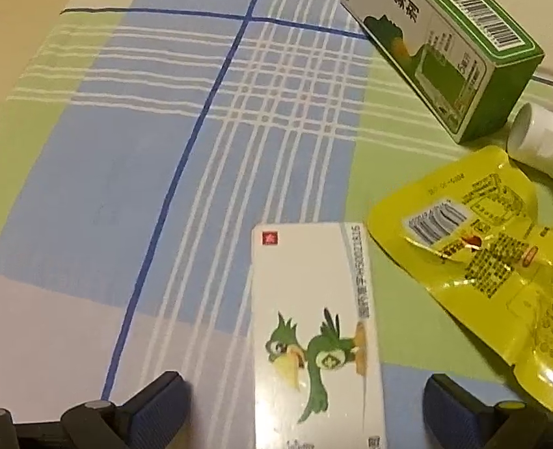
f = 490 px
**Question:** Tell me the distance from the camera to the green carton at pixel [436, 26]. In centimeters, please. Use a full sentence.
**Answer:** The distance from the camera to the green carton at pixel [436, 26] comes out to 19.1 cm.

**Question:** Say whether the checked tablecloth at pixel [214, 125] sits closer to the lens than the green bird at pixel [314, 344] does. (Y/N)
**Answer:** N

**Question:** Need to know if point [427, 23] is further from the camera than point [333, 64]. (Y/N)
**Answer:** N

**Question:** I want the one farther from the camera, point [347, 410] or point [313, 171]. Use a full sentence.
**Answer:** For point [347, 410] versus point [313, 171], the deeper object is point [313, 171].

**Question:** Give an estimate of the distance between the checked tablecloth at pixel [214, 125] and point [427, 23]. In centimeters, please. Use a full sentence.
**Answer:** The segment joining the checked tablecloth at pixel [214, 125] and point [427, 23] has a length of 10.7 cm.

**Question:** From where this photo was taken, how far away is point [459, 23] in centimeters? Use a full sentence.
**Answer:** From where the picture was taken, point [459, 23] is about 17.6 cm away.

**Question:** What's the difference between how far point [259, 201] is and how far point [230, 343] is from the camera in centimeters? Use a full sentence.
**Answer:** From the viewpoint, point [259, 201] is farther than point [230, 343] by approximately 2.9 cm.

